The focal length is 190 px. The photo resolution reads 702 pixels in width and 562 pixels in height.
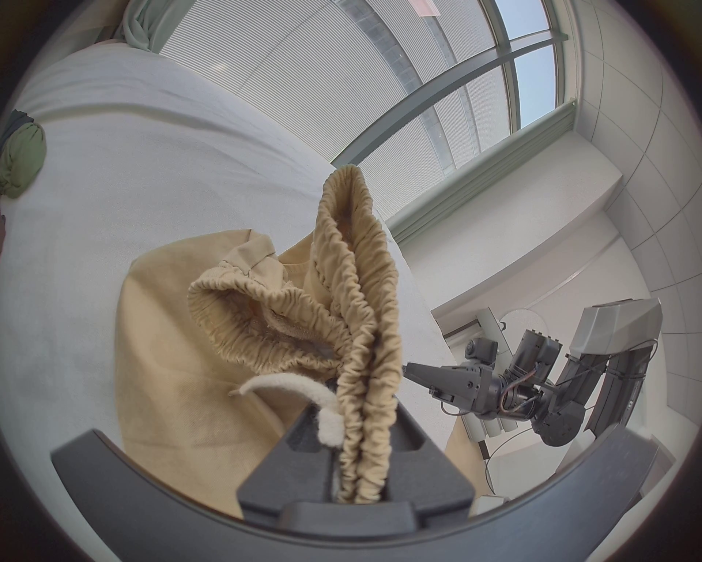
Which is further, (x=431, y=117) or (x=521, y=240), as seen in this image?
(x=521, y=240)

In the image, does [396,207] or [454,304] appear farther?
[454,304]

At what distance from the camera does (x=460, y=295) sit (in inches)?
65.87

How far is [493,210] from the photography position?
4.969ft

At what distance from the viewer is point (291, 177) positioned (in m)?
0.511

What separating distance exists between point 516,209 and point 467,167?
0.655 metres

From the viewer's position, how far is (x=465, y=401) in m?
0.151

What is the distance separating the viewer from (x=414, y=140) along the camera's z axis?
1.128 m

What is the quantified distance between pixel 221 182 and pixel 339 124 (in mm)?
1106

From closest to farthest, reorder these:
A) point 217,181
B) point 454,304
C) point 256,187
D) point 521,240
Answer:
point 217,181, point 256,187, point 521,240, point 454,304

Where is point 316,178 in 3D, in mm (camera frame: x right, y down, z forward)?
(-137, -402, 675)

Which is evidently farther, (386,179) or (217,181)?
(386,179)

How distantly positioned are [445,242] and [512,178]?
1.027m

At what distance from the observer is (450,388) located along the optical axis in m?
0.150

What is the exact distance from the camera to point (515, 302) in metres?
1.777

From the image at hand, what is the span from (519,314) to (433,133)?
2224mm

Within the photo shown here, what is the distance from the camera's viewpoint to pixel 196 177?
234 mm

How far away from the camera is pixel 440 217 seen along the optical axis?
1.718m

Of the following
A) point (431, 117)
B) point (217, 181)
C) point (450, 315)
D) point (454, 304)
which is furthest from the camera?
point (450, 315)

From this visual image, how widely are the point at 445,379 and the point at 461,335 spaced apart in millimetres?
2395

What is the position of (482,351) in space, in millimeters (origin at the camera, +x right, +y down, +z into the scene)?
(166, 88, 201)

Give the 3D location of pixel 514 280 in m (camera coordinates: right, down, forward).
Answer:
(1.853, -0.007, 1.728)

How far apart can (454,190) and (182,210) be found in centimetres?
188.2
